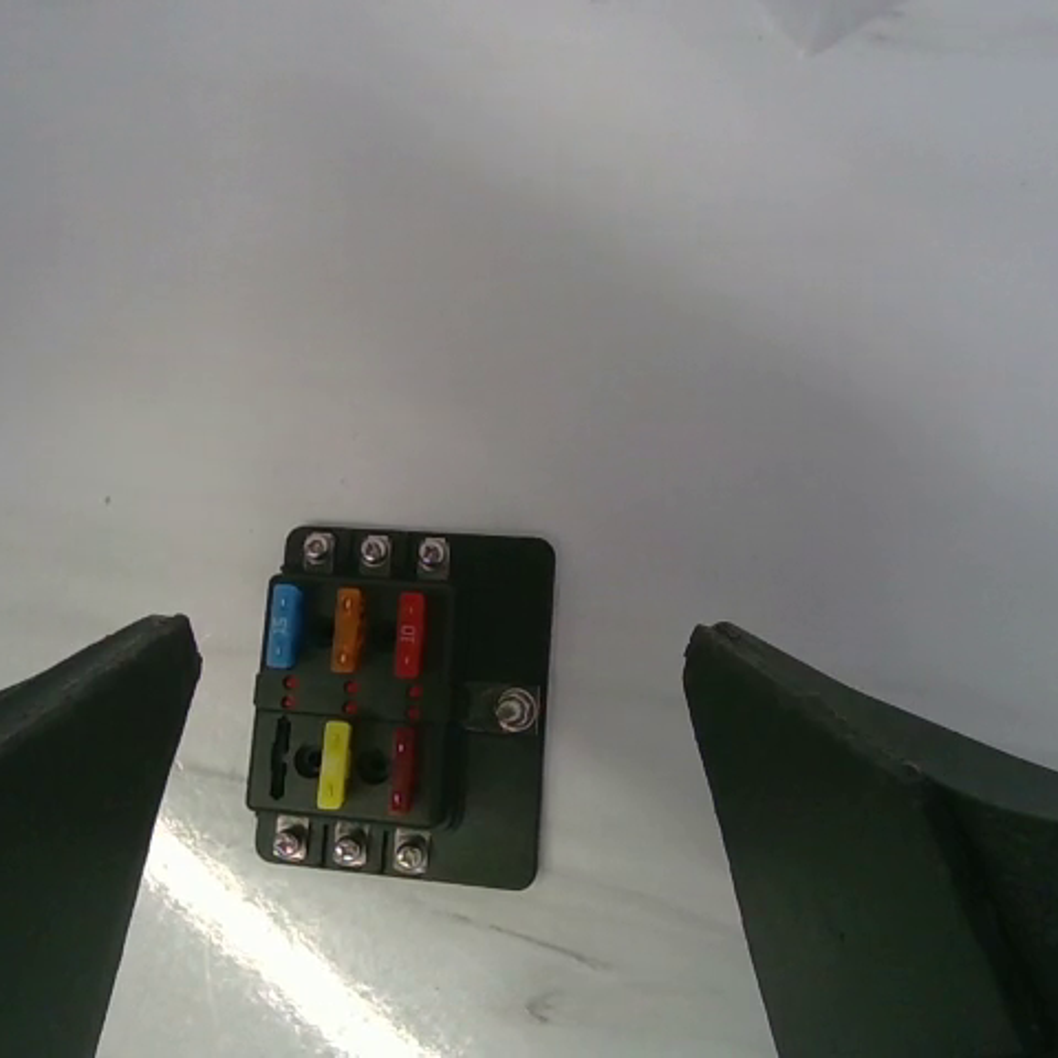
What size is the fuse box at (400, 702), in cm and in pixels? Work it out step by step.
Physical size ≈ 8.4 cm
Edges: (390, 874), (410, 531)
Apparent size = √((410 − 390)² + (874 − 531)²) = 344 px
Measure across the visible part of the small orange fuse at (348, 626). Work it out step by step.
Physical size ≈ 1.9 cm
Edges: (345, 673), (351, 590)
Apparent size = √((351 − 345)² + (673 − 590)²) = 83 px
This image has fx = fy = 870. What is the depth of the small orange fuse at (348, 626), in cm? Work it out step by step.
Distance from the camera = focal length × physical size ÷ apparent size = 870 × 1.9 ÷ 83 = 19.9 cm
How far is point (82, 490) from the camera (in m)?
0.24
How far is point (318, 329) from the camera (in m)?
0.24
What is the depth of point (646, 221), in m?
0.23
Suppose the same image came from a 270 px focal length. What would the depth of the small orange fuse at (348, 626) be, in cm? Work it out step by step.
Distance from the camera = focal length × physical size ÷ apparent size = 270 × 1.9 ÷ 83 = 6.2 cm
